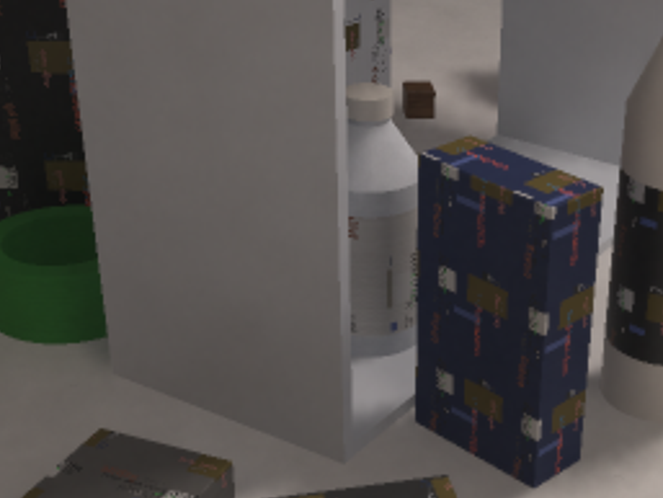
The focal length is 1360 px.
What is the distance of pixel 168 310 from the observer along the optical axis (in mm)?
811

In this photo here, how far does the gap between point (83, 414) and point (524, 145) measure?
0.501 metres

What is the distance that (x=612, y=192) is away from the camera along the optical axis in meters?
1.084

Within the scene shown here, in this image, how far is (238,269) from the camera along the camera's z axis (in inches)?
30.02

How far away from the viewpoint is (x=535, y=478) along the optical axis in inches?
29.11

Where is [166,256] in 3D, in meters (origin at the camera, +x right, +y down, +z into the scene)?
(-0.092, 0.005, 0.794)

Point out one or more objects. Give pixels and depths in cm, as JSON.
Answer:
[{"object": "box", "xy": [504, 305], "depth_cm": 71.5}]

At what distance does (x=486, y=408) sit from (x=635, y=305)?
10.9 cm

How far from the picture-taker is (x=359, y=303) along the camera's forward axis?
2.766 ft

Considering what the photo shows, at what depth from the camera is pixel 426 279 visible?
757mm

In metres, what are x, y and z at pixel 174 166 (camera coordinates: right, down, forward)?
(-0.083, -0.044, 0.762)

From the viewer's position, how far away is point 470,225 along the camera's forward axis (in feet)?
2.350

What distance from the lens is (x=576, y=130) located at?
45.05 inches
